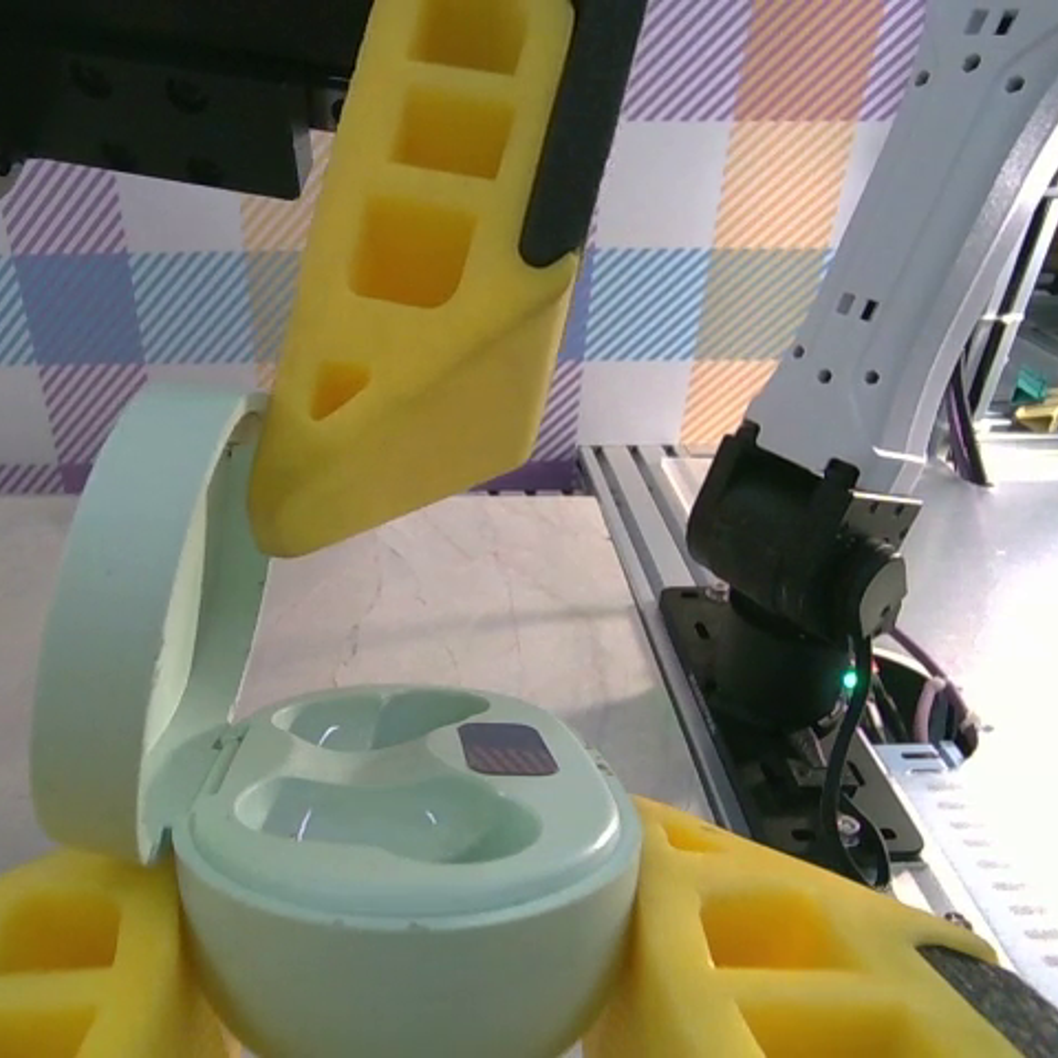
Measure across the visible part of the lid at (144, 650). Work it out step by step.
Real span ~ 4.0 cm
Endpoints: (98, 849), (206, 388)
Span in pixels = sqrt((206 - 98)**2 + (849 - 388)**2) = 473 px
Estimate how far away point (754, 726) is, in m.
0.43
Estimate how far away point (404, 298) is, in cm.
9.0
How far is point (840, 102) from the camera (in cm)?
59.9
